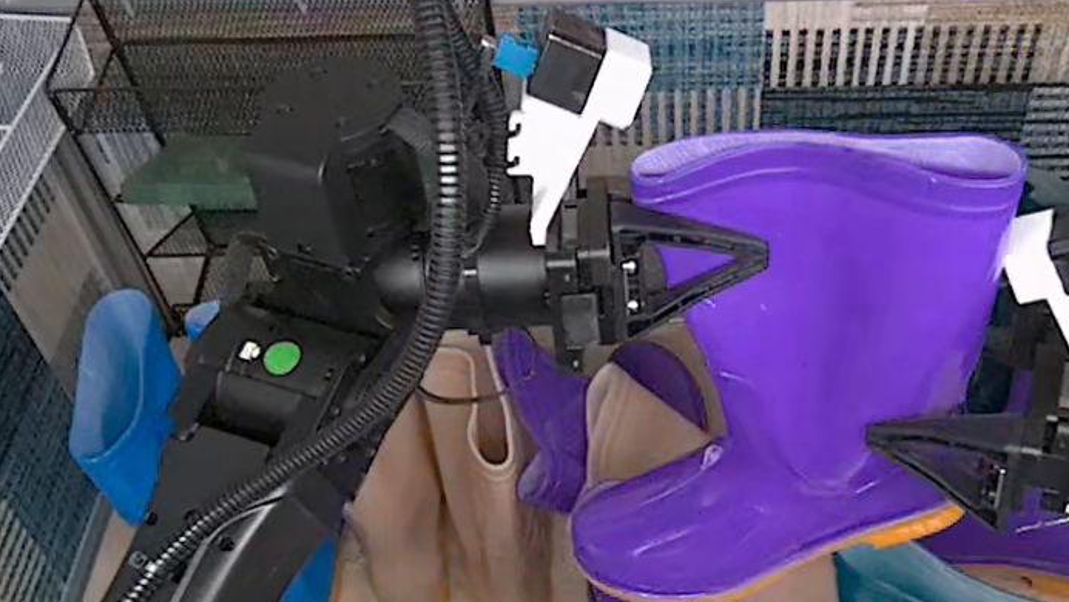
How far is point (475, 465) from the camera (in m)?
0.775
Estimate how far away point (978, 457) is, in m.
0.547
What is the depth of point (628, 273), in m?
0.532
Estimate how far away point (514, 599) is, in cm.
93.0
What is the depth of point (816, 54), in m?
1.048
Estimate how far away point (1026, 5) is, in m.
1.018
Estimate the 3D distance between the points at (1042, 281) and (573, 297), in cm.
20.8
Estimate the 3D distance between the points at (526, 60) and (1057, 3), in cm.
69.6
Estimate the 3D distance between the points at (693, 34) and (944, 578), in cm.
55.6
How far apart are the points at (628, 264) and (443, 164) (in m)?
0.181
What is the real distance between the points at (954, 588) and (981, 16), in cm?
55.4
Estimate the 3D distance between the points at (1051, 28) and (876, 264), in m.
0.640
